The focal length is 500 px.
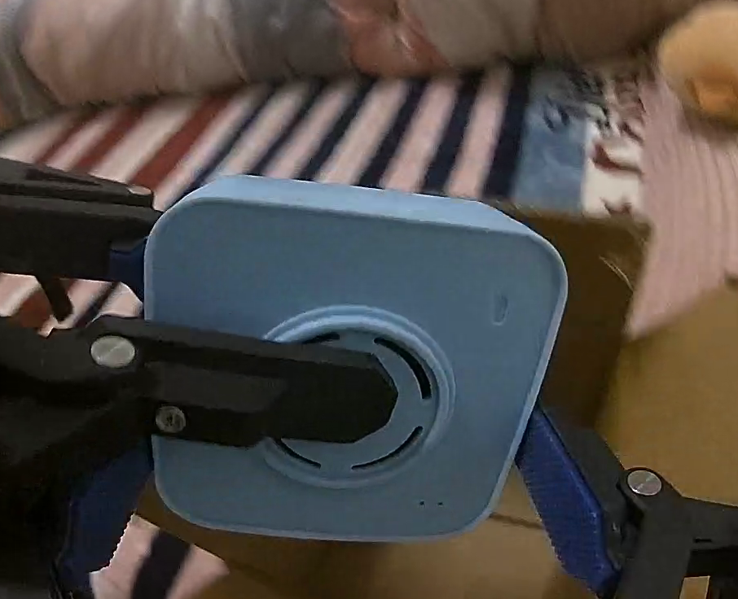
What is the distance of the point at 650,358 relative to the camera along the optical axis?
0.184 meters

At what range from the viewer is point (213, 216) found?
3.20 inches

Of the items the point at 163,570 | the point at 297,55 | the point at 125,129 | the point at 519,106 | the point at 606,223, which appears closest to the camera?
the point at 606,223

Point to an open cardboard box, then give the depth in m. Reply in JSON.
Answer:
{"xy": [684, 398], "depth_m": 0.154}

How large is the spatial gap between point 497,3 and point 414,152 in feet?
0.654

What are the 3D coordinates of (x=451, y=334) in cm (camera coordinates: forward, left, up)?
(9.4, -1.6, -0.7)

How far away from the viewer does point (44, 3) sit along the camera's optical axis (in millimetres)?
604

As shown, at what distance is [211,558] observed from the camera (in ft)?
0.933

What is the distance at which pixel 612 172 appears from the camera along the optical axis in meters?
0.433

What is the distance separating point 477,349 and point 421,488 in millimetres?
34

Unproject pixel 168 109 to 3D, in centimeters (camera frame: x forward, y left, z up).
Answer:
(70.2, 31.4, 29.5)

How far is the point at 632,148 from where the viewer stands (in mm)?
448

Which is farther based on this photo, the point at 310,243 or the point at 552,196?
the point at 552,196

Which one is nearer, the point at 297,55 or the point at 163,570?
the point at 163,570

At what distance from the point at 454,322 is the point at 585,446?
0.038 metres

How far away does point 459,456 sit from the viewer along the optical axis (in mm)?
103

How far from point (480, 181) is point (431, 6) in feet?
0.730

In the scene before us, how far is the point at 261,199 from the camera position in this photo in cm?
8.2
